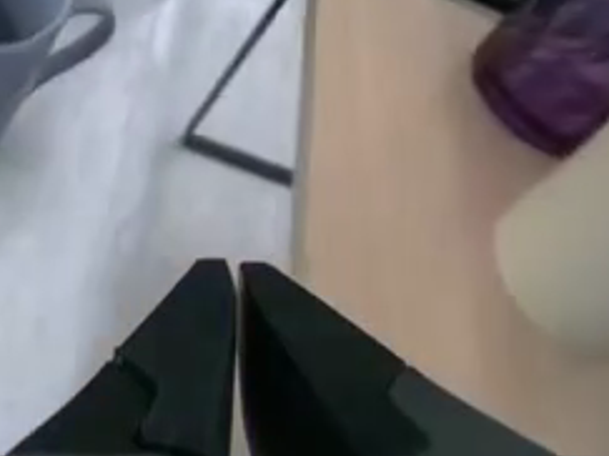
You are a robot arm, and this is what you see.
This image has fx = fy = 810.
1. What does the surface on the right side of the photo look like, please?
Smooth, light wood-coloured surface
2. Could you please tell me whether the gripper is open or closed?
The gripper is closed, or very nearly so.
3. Range to pixel (116, 339)?
Measured from the camera, pixel (116, 339) is 41.2 centimetres away.
4. Say the depth of the spot at (407, 199).
The spot at (407, 199) appears at a camera distance of 29.8 centimetres.
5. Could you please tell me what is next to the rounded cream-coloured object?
A shiny purple object
6. What is the Euclidean distance between pixel (464, 326) and the spot at (407, 199)?
The real-world distance between pixel (464, 326) and the spot at (407, 199) is approximately 4.8 centimetres.
